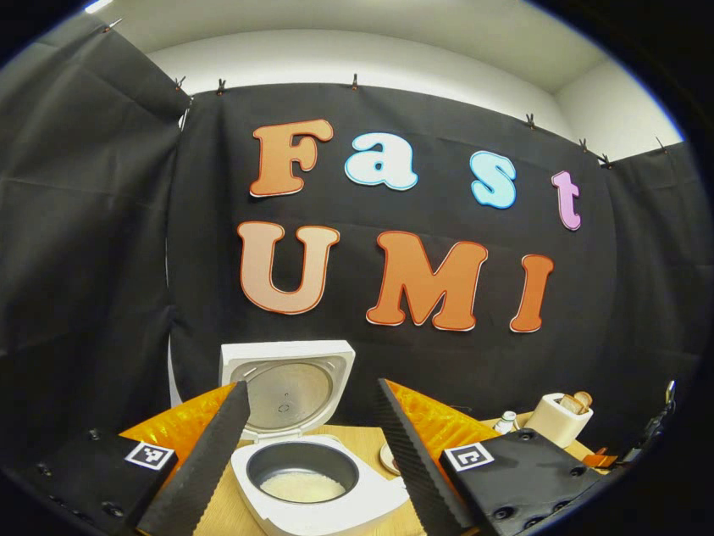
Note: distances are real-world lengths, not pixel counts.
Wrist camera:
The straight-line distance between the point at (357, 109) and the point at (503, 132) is 582 mm.
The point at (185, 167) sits 772 mm from the camera.
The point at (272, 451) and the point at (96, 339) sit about 546 mm from each other.
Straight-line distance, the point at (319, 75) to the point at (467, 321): 1164 mm.
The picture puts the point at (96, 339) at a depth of 429 mm.
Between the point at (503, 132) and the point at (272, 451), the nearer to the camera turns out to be the point at (272, 451).
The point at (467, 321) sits 807 mm from the camera.
